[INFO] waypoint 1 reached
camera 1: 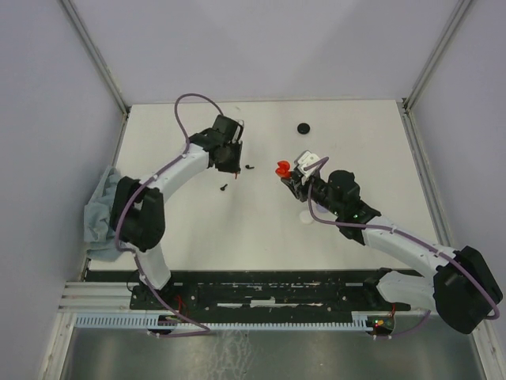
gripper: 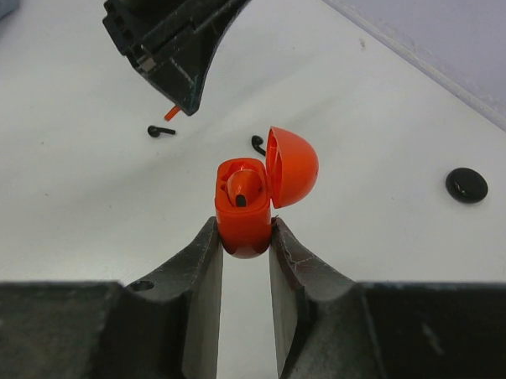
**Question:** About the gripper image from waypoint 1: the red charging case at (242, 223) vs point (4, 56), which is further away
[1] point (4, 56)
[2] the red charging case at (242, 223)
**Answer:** 1

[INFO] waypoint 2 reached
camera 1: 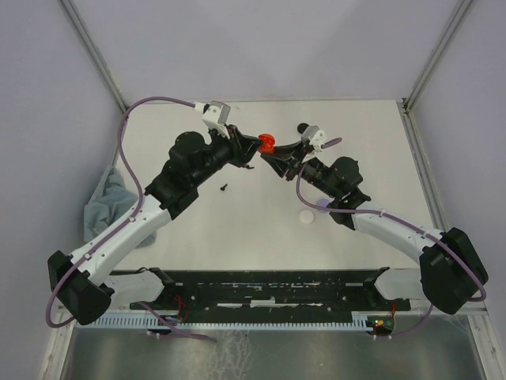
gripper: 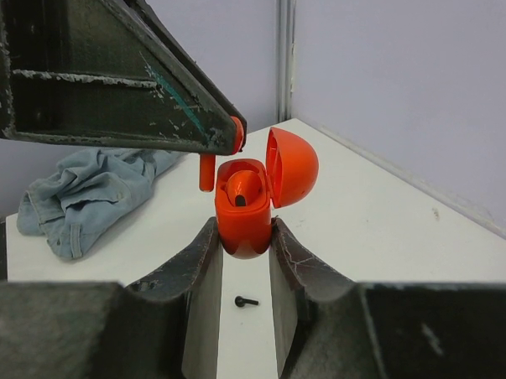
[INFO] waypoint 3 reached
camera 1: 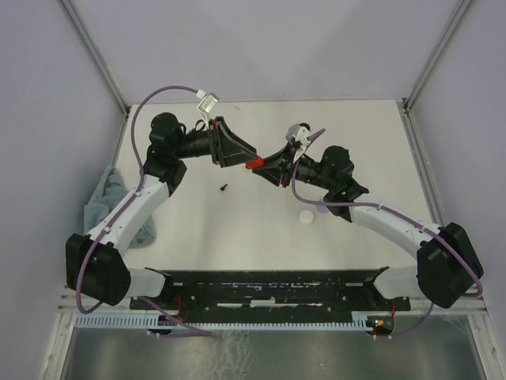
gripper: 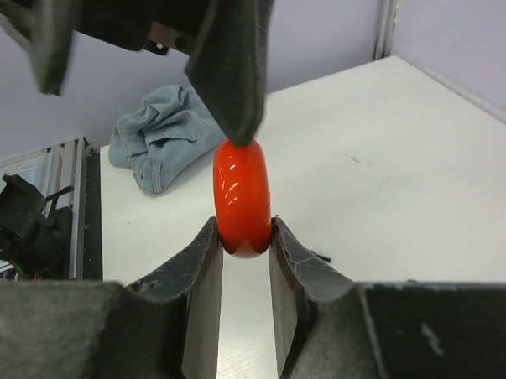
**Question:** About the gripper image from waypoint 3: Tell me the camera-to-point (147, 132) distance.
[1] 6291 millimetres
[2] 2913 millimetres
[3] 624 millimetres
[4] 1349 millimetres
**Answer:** 3

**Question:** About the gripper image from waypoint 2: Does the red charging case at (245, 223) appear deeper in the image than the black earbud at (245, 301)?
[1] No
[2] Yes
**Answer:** 1

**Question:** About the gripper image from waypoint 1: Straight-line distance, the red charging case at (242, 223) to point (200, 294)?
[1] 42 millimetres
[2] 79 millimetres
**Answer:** 1

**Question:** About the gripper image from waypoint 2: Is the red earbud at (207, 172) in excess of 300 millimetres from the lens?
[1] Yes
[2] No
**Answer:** 2

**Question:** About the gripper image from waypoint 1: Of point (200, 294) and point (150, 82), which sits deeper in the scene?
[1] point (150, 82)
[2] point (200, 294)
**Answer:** 1

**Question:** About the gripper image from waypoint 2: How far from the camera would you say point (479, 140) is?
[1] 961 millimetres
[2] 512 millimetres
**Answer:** 2

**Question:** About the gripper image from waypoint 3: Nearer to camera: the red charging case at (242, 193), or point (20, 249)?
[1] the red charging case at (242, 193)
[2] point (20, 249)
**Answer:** 1

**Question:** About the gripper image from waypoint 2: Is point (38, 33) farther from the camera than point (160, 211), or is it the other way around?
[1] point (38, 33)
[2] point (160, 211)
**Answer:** 2

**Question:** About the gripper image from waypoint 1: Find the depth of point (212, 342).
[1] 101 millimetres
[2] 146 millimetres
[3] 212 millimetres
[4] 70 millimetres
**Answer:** 1

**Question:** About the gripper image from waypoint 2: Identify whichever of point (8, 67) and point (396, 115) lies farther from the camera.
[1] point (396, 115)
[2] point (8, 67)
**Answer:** 1

